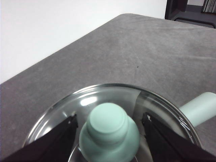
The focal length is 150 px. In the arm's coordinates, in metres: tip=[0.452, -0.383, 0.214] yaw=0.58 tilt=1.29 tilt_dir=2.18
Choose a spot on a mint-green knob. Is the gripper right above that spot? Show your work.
Mint-green knob: pixel (109, 133)
Going straight down, the gripper lands at: (111, 117)
Error right in the picture ≈ 0.000 m
Error up in the picture ≈ -0.020 m
Picture right, in the arm's axes = (cos(yaw), sin(yaw)) = (cos(0.58), sin(0.58)) = (0.836, 0.548)
Picture up, in the arm's axes = (-sin(yaw), cos(yaw)) = (-0.548, 0.836)
Move = error right × picture right + error up × picture up = 0.000 × (0.836, 0.548) + (-0.020) × (-0.548, 0.836) = (0.011, -0.017) m
Goal = tip + move = (0.452, -0.383) + (0.011, -0.017) = (0.463, -0.400) m
Length of the move = √(0.011² + (-0.017)²) = 0.02025 m
Lined up (within 0.02 m)? 0.02025 ≥ 0.02, so no
